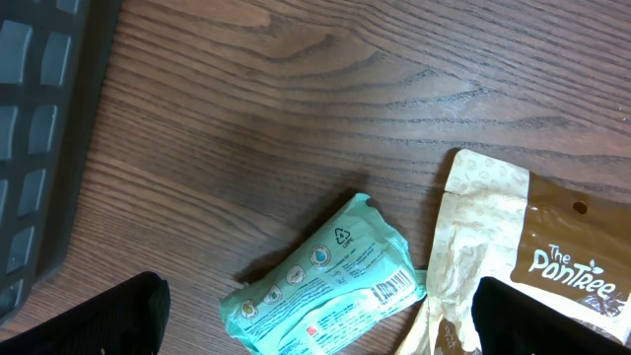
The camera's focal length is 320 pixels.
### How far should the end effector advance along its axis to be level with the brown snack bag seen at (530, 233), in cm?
Estimated 7.2 centimeters.

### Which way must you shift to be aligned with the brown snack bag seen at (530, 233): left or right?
Right.

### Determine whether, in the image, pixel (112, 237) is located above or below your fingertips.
In the image, pixel (112, 237) is above the fingertips.

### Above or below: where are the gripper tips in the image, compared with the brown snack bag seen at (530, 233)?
The gripper tips appear below the brown snack bag seen at (530, 233) in the image.

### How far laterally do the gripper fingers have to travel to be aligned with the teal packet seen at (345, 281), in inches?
About 0.7 inches to the right, I think.

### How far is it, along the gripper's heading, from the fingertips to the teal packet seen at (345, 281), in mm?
The teal packet seen at (345, 281): 77 millimeters.

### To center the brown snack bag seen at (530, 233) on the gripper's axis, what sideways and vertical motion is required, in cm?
You'd move 11.7 centimeters to the right and 3.1 centimeters down.

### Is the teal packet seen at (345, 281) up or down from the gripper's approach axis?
In the gripper's frame, the vertical direction toward the teal packet seen at (345, 281) is down.

